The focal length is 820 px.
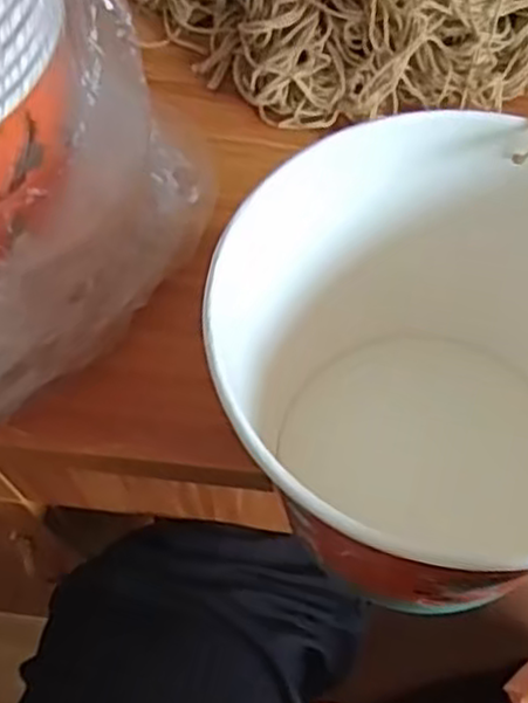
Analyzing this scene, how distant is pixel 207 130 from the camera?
1.513 ft

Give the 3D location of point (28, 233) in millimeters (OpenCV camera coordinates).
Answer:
(-99, -49, 358)

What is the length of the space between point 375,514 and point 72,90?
0.753 ft

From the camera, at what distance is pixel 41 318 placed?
374 millimetres

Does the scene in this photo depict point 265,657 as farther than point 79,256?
Yes

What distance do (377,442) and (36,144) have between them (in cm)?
19.7

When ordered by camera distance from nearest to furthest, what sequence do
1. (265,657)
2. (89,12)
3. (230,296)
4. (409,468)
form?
1. (230,296)
2. (89,12)
3. (409,468)
4. (265,657)

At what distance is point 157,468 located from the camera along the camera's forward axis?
0.43 m

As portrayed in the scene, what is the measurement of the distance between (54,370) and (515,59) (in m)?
0.30

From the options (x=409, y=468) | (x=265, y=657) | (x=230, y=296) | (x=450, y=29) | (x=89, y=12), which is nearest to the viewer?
(x=230, y=296)

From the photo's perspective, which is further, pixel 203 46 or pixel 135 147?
pixel 203 46

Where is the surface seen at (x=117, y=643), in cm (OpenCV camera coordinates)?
(-8.5, 17.2, 48.3)

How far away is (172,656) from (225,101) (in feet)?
1.07

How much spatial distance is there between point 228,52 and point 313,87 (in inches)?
2.37

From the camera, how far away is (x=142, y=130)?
0.37 meters

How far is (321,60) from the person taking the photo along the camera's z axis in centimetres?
46.2

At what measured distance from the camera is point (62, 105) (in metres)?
0.34

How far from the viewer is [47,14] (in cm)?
30.6

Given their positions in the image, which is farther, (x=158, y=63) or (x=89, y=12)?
(x=158, y=63)

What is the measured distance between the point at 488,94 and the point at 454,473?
211 millimetres

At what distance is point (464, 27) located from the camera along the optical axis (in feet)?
1.43

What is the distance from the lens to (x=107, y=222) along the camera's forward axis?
14.81 inches

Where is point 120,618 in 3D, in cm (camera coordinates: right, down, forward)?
(-8.4, 15.8, 48.5)
